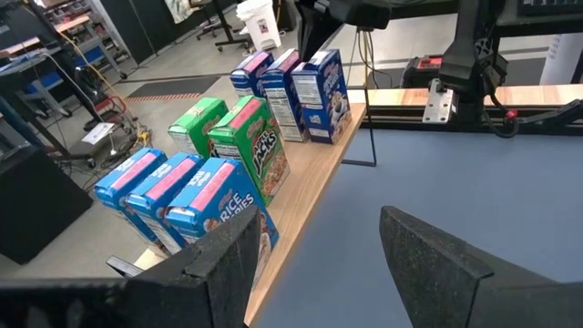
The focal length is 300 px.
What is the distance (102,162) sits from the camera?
2.76 m

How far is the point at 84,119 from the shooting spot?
3.65m

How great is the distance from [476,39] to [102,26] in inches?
230.60

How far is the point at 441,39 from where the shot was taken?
282.8 cm

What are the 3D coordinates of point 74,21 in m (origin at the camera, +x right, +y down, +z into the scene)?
(-3.196, -2.112, 4.242)

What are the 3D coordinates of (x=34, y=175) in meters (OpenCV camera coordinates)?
(-1.756, 0.059, 1.971)

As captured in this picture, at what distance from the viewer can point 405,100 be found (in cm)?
74.2

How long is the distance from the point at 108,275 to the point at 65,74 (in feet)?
6.37

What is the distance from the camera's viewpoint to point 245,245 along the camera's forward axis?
0.08 metres

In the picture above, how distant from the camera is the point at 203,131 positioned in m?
0.38

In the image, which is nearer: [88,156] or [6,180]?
[6,180]

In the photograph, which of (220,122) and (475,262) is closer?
(475,262)

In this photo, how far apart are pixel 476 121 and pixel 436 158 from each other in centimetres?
11.7

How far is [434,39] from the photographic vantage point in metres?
2.86

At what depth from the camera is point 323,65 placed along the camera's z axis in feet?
1.30

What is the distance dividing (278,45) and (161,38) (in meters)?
2.65

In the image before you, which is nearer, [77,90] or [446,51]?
[446,51]
